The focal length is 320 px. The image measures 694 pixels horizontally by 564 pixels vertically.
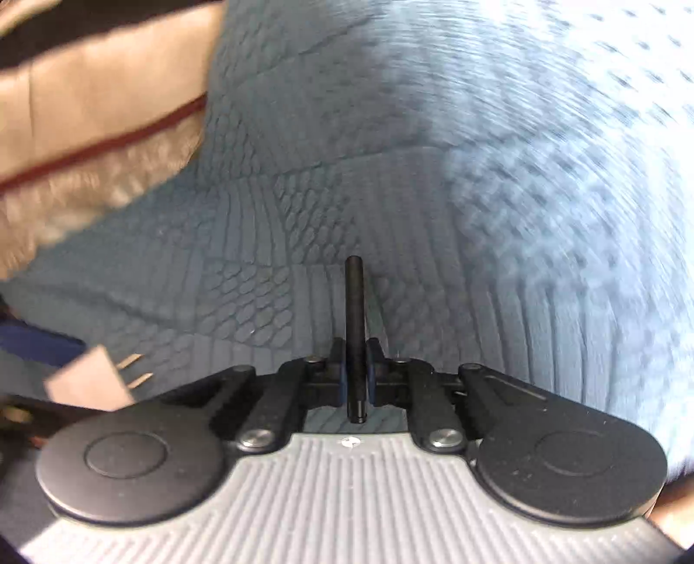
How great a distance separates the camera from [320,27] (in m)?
0.14

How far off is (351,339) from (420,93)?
0.12 metres

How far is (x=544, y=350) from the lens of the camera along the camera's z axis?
145 mm

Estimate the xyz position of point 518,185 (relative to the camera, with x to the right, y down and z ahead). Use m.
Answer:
(0.073, -0.035, 0.123)

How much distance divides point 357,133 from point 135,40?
212 mm

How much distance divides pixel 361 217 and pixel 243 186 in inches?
4.26

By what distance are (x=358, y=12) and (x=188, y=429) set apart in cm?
18.4

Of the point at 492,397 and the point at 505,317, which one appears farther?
the point at 505,317

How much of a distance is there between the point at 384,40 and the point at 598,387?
211mm

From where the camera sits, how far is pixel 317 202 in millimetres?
213

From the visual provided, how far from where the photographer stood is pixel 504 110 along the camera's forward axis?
0.11m

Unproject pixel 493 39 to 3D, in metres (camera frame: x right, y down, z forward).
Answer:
(0.059, -0.094, 0.098)

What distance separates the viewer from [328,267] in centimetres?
22.8

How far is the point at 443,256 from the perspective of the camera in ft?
0.55

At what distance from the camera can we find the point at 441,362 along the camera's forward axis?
201 mm

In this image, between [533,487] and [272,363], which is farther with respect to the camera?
[272,363]

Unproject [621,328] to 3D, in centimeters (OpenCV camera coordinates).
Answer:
(12.7, 2.9, 10.7)

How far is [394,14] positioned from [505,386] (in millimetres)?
161

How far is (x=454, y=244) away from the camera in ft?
0.53

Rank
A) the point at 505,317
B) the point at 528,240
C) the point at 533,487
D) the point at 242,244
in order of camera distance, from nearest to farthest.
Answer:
the point at 533,487
the point at 528,240
the point at 505,317
the point at 242,244

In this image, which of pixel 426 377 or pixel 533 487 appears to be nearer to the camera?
pixel 533 487

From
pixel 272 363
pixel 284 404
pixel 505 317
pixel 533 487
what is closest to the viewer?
pixel 533 487

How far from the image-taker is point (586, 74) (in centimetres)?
8.0
